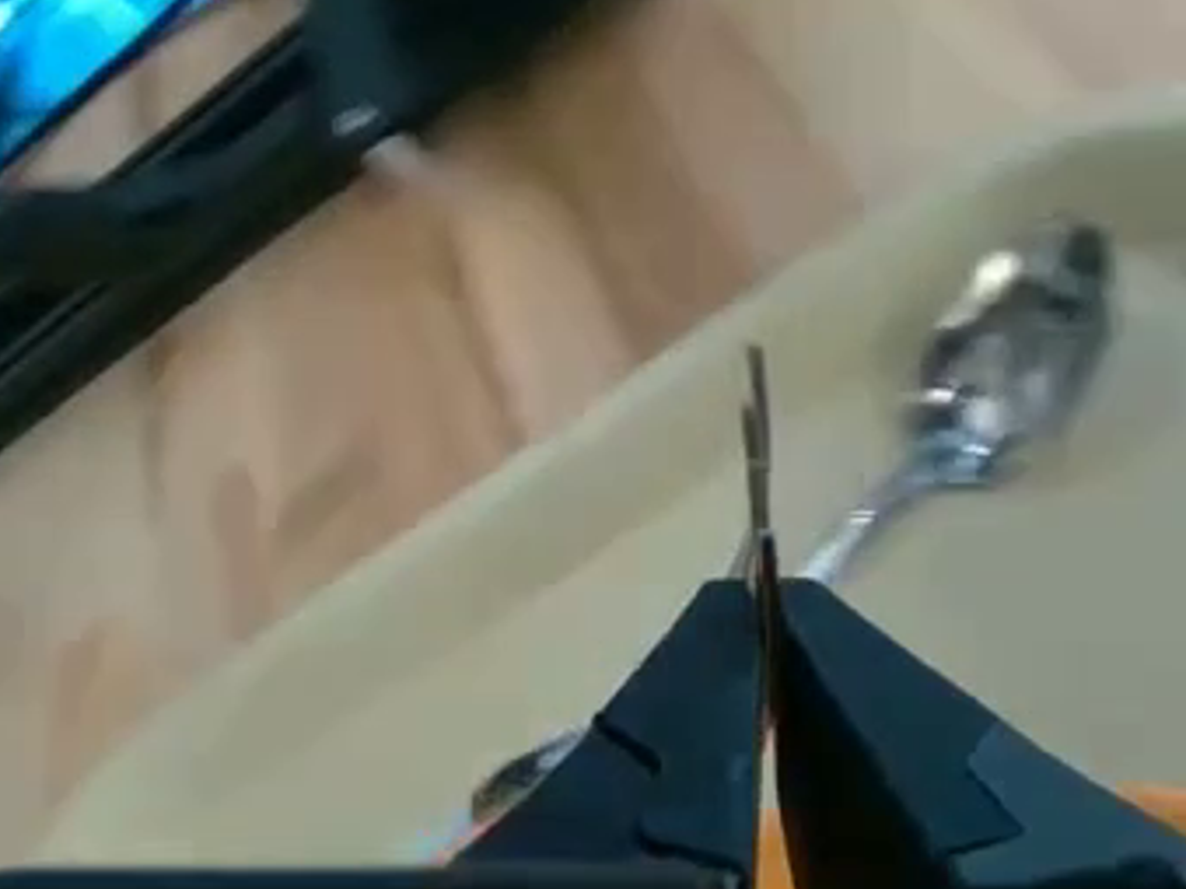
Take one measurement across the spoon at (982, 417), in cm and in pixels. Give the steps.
Physical span ≈ 2.6 cm
Opposite edges: (919, 383), (1032, 445)
Span in the image = √((1032 − 919)² + (445 − 383)²) = 129 px
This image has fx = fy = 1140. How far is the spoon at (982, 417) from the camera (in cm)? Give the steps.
Distance from the camera = focal length × physical span ÷ span in the image = 1140 × 2.6 ÷ 129 = 23.0 cm
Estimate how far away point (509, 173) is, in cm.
34.0
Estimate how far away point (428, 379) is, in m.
0.316
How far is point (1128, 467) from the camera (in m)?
0.207
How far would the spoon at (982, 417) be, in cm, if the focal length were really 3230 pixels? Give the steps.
Distance from the camera = focal length × physical span ÷ span in the image = 3230 × 2.6 ÷ 129 = 65.1 cm
